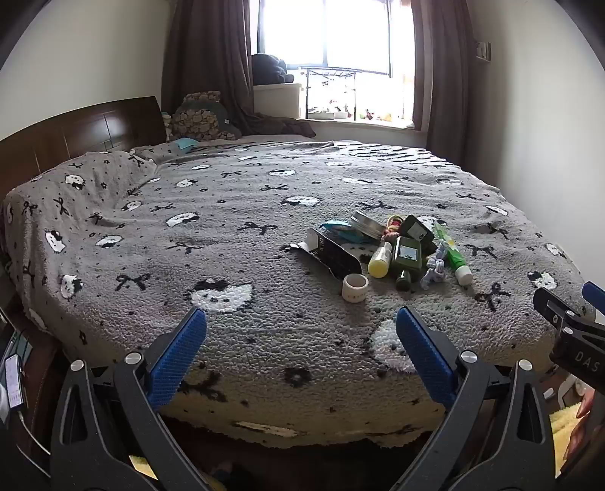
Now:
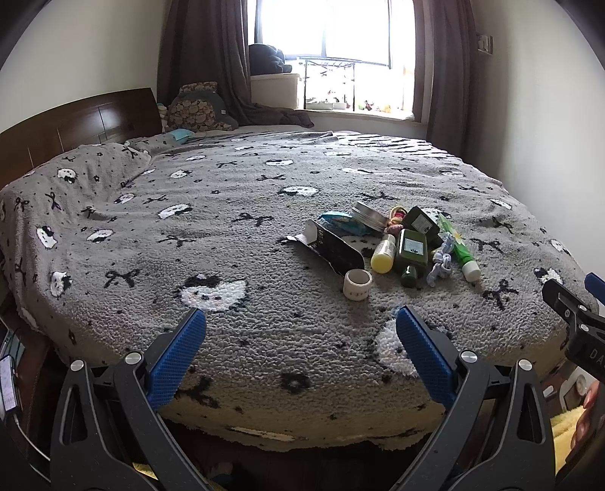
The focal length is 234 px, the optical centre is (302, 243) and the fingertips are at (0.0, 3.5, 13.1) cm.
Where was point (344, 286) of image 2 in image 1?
[343, 289]
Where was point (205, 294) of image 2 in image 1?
[214, 296]
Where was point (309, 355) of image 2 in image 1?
[310, 351]
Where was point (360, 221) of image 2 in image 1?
[359, 230]
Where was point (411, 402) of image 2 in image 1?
[406, 396]
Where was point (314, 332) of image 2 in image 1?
[315, 331]
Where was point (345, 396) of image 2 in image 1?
[343, 389]
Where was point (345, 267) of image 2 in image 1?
[344, 272]
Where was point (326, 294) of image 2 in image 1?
[326, 297]
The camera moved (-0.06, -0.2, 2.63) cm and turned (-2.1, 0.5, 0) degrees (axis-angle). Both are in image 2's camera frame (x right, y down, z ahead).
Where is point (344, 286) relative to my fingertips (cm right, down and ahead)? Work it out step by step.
In image 1: (343, 289)
Lens distortion: small
Without the rotation = (343, 289) rotated by (2.1, -0.5, 0) degrees = (341, 280)
Parallax in y = 280 - 286 = -6 px, too small to triangulate
Depth ≈ 27.5 cm
Right of the camera ≈ 5.1 cm
Down from the camera ≈ 5.2 cm
Offset = (right, down, depth) - fingertips = (5.1, 5.2, 27.5) - (0.0, 3.5, 13.1) = (5.1, 1.7, 14.4) cm
Between the fingers? no
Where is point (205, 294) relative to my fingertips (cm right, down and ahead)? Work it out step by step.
In image 1: (214, 296)
Lens distortion: small
Without the rotation = (214, 296) rotated by (2.1, -0.5, 0) degrees = (212, 287)
Parallax in x = 212 - 205 = 7 px, too small to triangulate
Depth ≈ 28.1 cm
Right of the camera ≈ -12.8 cm
Down from the camera ≈ 6.6 cm
Offset = (right, down, depth) - fingertips = (-12.8, 6.6, 28.1) - (0.0, 3.5, 13.1) = (-12.8, 3.1, 15.0) cm
Between the fingers? no
